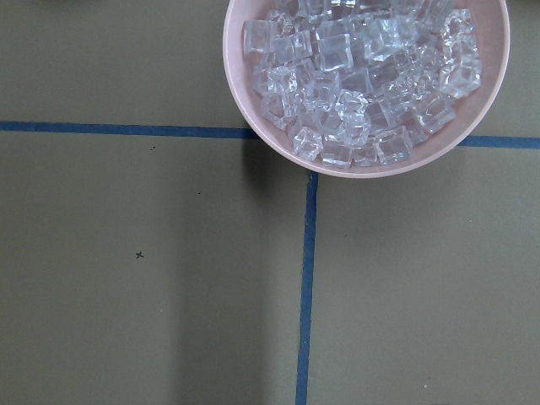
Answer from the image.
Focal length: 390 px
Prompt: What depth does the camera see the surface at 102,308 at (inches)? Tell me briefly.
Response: Maybe 15 inches.

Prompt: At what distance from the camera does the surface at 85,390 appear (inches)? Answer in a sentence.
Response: The surface at 85,390 sits about 15 inches away.

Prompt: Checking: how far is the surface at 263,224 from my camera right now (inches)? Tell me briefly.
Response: 15 inches or so.

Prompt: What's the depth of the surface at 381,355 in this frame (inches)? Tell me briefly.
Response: Estimated at 14 inches.

